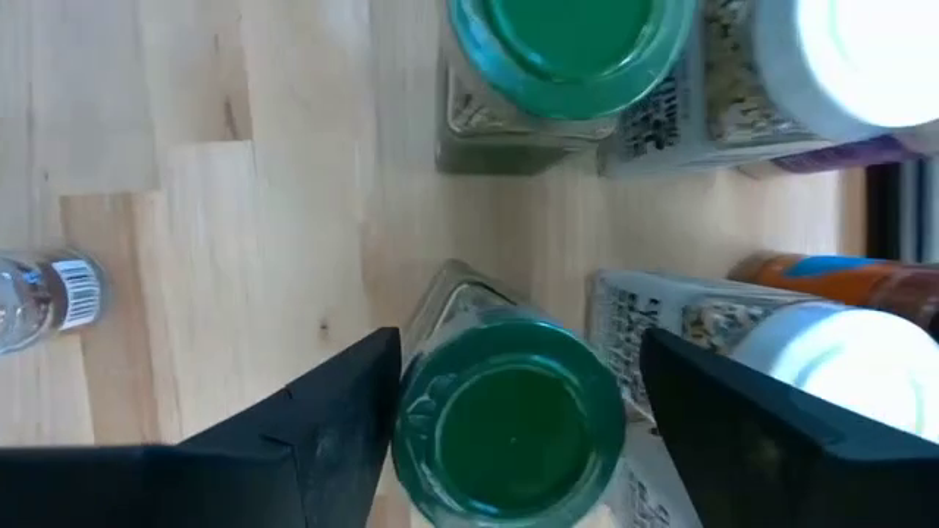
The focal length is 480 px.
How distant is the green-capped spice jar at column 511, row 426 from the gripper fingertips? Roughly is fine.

1in

